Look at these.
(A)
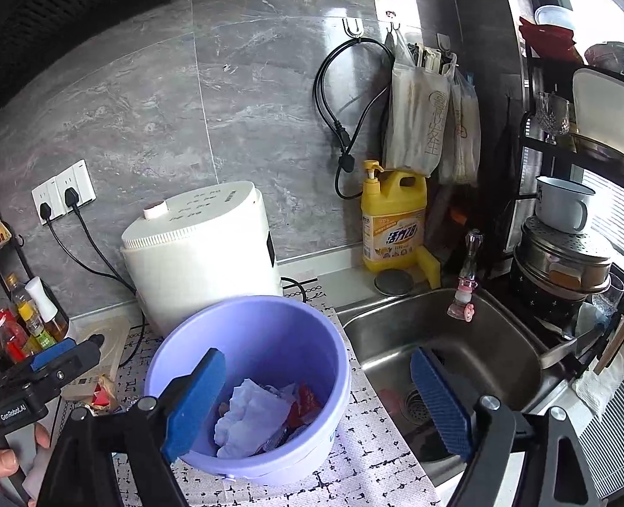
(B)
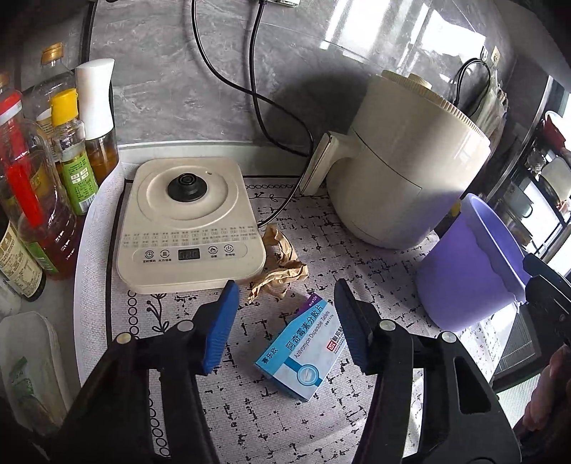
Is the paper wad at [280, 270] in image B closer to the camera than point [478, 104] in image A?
Yes.
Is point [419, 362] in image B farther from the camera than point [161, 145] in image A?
No.
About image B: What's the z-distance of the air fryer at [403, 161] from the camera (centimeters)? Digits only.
24.0
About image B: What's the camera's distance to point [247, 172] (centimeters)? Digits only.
38.4
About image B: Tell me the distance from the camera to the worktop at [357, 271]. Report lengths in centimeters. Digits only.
29.9
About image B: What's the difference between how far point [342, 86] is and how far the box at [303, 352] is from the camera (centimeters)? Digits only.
14.1
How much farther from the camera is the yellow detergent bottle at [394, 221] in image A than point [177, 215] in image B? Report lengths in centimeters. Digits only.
27.1
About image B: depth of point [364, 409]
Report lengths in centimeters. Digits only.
16.9
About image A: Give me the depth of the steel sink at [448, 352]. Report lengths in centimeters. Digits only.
52.6
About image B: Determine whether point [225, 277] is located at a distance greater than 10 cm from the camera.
Yes.
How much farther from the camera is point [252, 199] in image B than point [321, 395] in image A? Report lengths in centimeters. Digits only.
7.2
